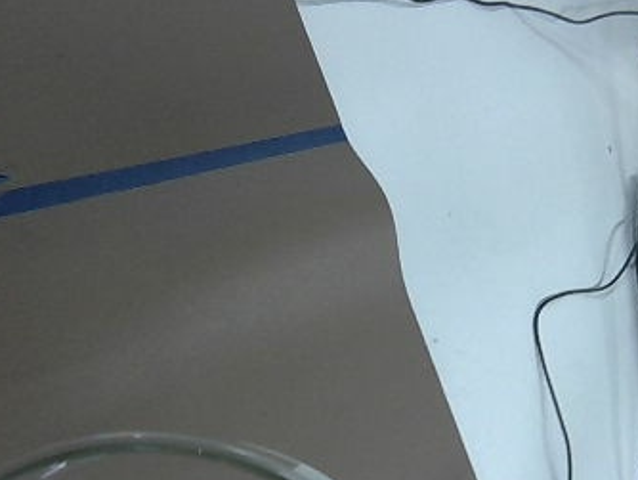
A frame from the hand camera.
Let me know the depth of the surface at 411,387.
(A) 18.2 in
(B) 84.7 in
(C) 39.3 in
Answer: (A) 18.2 in
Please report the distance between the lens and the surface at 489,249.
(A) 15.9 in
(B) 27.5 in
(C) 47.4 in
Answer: (B) 27.5 in
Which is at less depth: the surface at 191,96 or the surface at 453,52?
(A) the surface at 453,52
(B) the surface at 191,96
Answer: (B) the surface at 191,96
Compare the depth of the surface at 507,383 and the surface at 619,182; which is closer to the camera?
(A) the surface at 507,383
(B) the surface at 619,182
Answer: (A) the surface at 507,383
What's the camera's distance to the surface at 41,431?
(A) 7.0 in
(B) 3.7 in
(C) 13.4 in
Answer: (C) 13.4 in
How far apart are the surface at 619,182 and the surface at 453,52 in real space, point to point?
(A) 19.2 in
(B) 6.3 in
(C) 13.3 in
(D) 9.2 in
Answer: (D) 9.2 in
